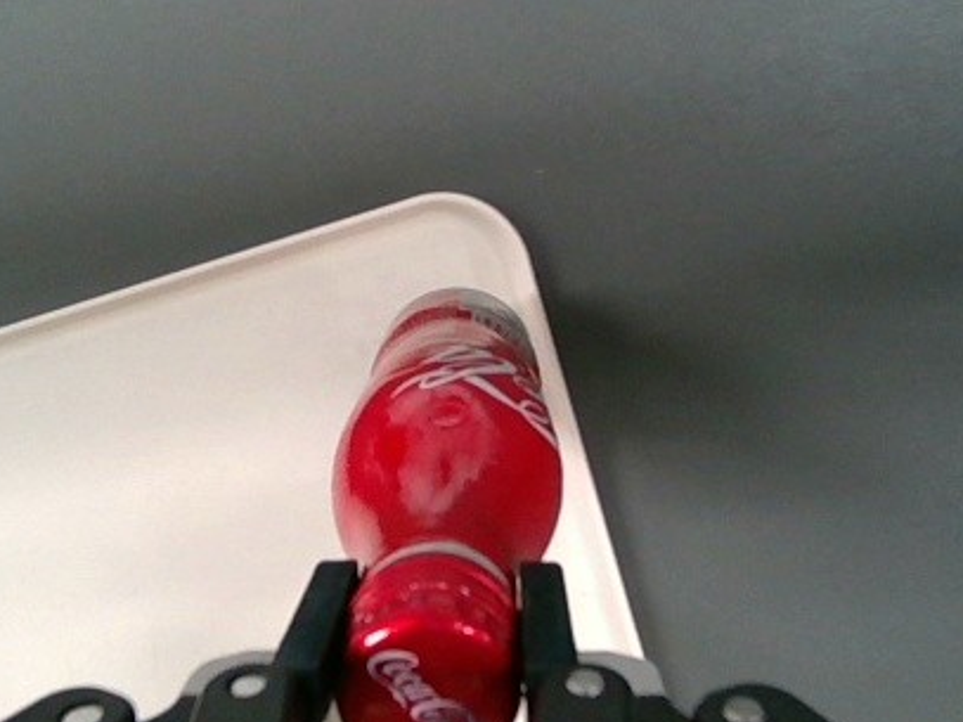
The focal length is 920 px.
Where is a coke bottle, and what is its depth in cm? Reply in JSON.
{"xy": [446, 469], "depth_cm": 16.6}
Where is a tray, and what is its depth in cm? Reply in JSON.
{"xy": [27, 488], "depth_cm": 37.1}
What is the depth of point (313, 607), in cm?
13.3
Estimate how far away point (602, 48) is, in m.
0.350
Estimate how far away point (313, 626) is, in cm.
12.8
